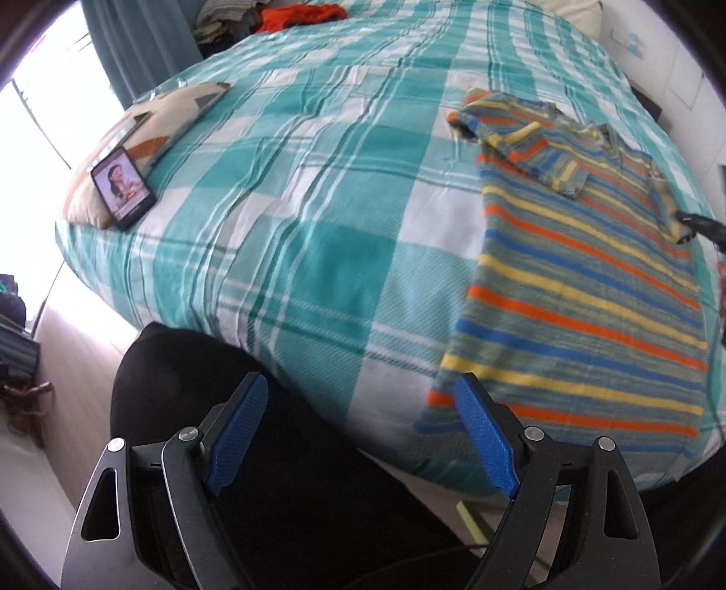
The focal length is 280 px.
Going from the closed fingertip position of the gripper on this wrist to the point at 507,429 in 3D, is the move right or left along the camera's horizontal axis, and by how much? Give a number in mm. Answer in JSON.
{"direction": "right", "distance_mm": 46}

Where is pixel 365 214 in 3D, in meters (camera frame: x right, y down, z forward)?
(0.005, -0.076, 0.240)

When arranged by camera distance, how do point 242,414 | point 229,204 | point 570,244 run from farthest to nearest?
1. point 229,204
2. point 570,244
3. point 242,414

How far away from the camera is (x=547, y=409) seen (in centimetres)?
16.7

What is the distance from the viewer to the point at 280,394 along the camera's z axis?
21.2cm

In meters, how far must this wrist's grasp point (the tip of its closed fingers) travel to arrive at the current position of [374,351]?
0.08

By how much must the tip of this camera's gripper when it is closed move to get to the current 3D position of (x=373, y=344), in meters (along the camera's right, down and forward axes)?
(0.010, -0.001, 0.076)

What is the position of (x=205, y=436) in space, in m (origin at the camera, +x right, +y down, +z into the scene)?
(-0.047, 0.042, 0.068)

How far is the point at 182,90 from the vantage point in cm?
36.7

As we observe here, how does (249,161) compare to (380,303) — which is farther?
(249,161)

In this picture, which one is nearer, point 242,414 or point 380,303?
point 242,414

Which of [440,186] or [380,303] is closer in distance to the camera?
[380,303]

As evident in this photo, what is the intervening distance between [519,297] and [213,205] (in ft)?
1.03

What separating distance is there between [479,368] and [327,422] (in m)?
0.13

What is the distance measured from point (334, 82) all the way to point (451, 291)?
0.40 m

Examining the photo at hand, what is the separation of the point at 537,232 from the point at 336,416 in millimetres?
243

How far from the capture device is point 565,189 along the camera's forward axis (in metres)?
0.23

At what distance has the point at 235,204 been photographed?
26.2 centimetres

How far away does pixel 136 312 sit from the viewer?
0.994ft

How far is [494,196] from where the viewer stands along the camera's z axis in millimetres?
225

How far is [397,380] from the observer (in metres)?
0.20

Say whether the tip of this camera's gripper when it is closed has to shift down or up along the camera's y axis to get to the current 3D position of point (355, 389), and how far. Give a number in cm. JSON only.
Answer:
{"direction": "down", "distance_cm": 3.5}

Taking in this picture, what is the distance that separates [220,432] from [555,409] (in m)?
0.22

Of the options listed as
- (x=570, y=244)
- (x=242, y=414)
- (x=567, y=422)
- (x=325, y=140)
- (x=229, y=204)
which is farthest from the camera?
(x=325, y=140)

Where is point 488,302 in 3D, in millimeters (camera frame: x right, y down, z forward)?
(97, 2, 195)

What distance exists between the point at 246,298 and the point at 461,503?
0.60m

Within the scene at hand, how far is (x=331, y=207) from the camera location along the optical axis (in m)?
0.25
